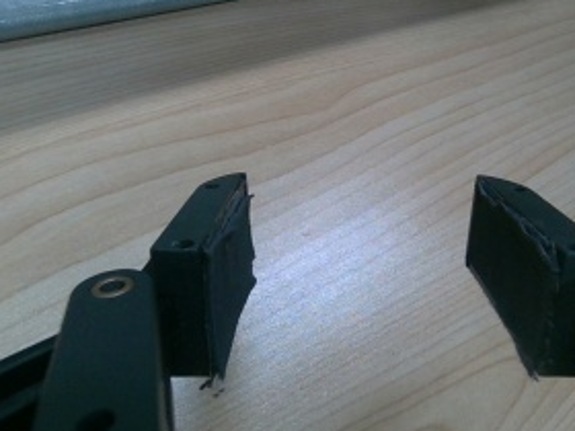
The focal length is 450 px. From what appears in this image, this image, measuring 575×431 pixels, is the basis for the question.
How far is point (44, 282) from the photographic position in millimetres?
135

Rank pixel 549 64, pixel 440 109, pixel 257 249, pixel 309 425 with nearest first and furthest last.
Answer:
pixel 309 425
pixel 257 249
pixel 440 109
pixel 549 64

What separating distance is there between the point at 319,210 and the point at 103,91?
0.09 m

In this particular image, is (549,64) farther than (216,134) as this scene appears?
Yes

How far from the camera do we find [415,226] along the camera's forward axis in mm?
164

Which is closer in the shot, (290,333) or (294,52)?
(290,333)

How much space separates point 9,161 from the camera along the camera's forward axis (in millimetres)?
154

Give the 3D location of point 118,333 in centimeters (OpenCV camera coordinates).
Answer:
(-2.4, 1.7, 6.6)

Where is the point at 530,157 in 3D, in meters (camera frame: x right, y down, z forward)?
(0.111, -0.027, 0.193)

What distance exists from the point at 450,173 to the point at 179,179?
108 mm

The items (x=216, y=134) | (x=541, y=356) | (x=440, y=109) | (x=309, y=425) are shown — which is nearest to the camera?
(x=541, y=356)

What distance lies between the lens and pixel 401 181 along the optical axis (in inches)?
6.85

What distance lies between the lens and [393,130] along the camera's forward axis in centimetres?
18.8

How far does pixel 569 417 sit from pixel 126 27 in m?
0.22

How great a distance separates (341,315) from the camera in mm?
142

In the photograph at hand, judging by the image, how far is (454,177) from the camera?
0.589ft

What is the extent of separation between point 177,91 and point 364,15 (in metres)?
0.11

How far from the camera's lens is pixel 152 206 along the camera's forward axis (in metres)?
0.15

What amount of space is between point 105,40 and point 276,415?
16.0 cm

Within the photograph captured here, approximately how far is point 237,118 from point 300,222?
5.2 cm

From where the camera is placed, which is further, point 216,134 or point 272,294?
point 216,134

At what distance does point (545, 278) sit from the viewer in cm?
7.4

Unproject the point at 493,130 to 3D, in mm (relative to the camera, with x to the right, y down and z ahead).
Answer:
(96, -40, 198)
